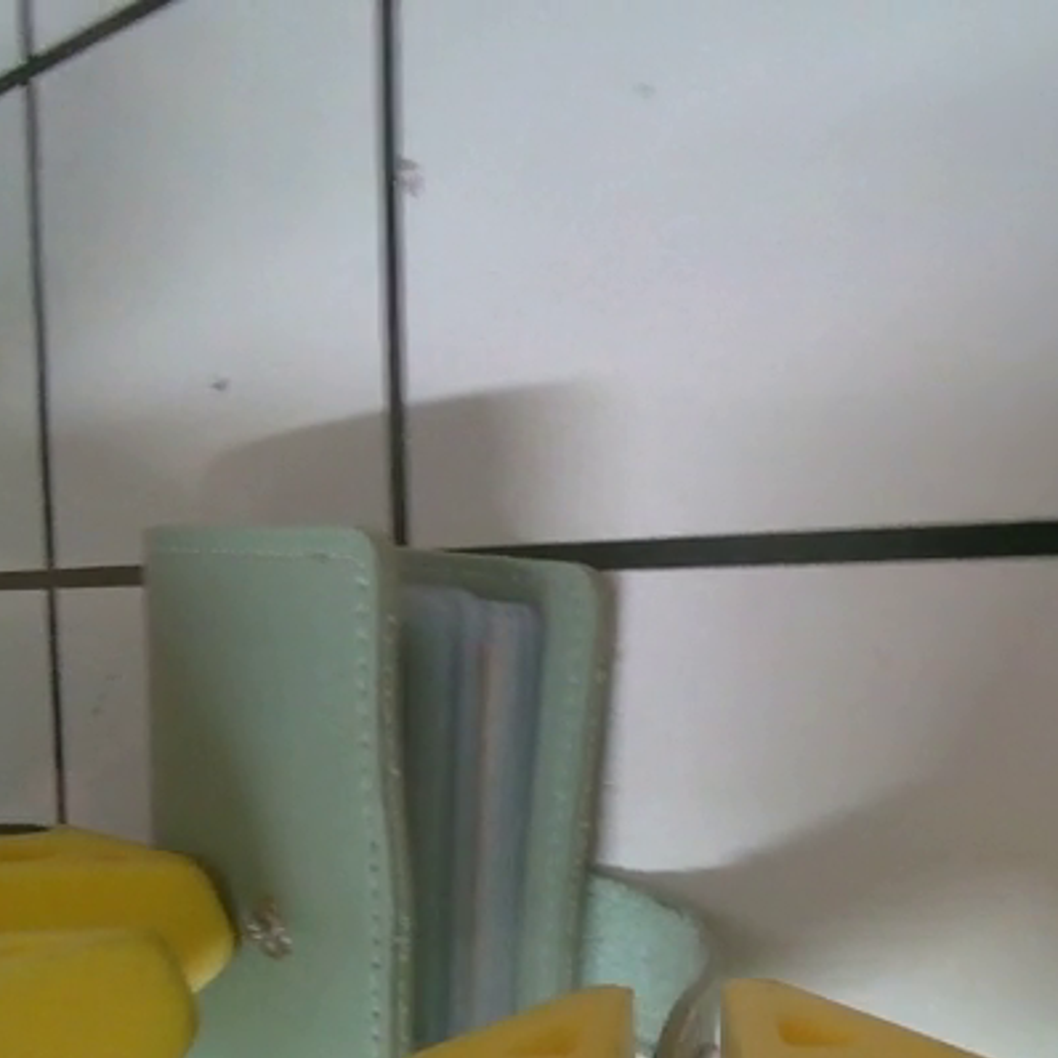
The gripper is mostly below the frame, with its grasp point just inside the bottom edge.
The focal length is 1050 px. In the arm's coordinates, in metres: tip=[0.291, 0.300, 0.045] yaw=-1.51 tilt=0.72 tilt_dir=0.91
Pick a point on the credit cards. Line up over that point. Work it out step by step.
Credit cards: pixel (458, 788)
Spot straight below the gripper: (841, 941)
Offset right in the picture ≈ -0.049 m
Offset up in the picture ≈ 0.016 m
Picture right, in the arm's axes = (cos(yaw), sin(yaw)) = (cos(-1.51), sin(-1.51)) = (0.061, -0.998)
Picture up, in the arm's axes = (-sin(yaw), cos(yaw)) = (0.998, 0.061)
Move = offset right × picture right + offset up × picture up = -0.049 × (0.061, -0.998) + 0.016 × (0.998, 0.061) = (0.013, 0.050) m
Target = tip + move = (0.291, 0.300) + (0.013, 0.050) = (0.304, 0.350) m
Length of the move = √(0.013² + 0.050²) = 0.052 m
Lined up before the move (within 0.02 m)? 0.052 ≥ 0.02, so no
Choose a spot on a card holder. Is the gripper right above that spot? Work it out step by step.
Card holder: pixel (280, 772)
Spot straight below the gripper: (841, 941)
Offset right in the picture ≈ -0.065 m
Offset up in the picture ≈ 0.019 m
Picture right, in the arm's axes = (cos(yaw), sin(yaw)) = (cos(-1.51), sin(-1.51)) = (0.061, -0.998)
Picture up, in the arm's axes = (-sin(yaw), cos(yaw)) = (0.998, 0.061)
Move = offset right × picture right + offset up × picture up = -0.065 × (0.061, -0.998) + 0.019 × (0.998, 0.061) = (0.015, 0.066) m
Target = tip + move = (0.291, 0.300) + (0.015, 0.066) = (0.306, 0.366) m
Length of the move = √(0.015² + 0.066²) = 0.068 m
Lined up (within 0.02 m)? 0.068 ≥ 0.02, so no
